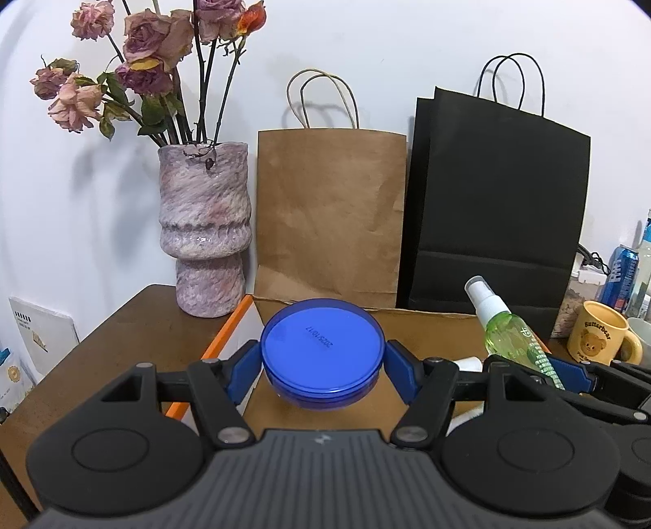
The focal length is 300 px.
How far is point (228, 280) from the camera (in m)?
0.41
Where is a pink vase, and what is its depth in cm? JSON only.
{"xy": [204, 219], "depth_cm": 34.6}
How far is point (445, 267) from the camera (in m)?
0.36
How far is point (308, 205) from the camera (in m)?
0.40
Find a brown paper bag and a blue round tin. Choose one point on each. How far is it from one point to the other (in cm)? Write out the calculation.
Brown paper bag: pixel (330, 188), depth ≈ 38.6 cm
Blue round tin: pixel (322, 348), depth ≈ 14.6 cm
Offset in the image plane ≈ 14.7 cm
Depth offset = 38.6 - 14.6 = 24.0 cm
Straight-line distance = √(offset in the image plane² + depth offset²) = √(14.7² + 24.0²) = 28.1 cm
